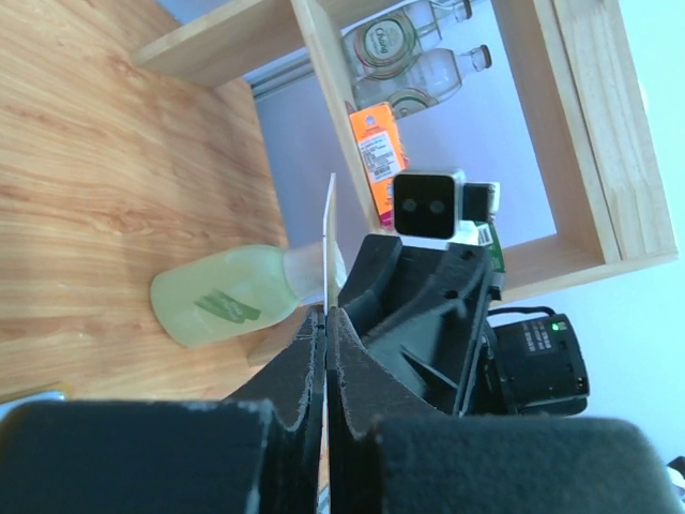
What distance is pixel (x=359, y=135) from the camera at? 19.8in
The pale green bottle seen at (x=225, y=305) to pixel (x=158, y=112), how far? 11.0in
which is deeper pixel (x=195, y=109) or the pale green bottle seen at (x=225, y=305) pixel (x=195, y=109)
What depth would a depth sensor at the camera report for pixel (x=451, y=321)? 9.1in
Pixel (x=158, y=112) is how far from the camera? 21.7in
Which is the closer of the two, pixel (x=353, y=322) or pixel (x=626, y=271)? pixel (x=353, y=322)
Distance from camera to pixel (x=59, y=251): does it exceed 35in? Return a boolean. false
What's the spatial distance between pixel (x=59, y=251) and pixel (x=626, y=271)? 20.3in
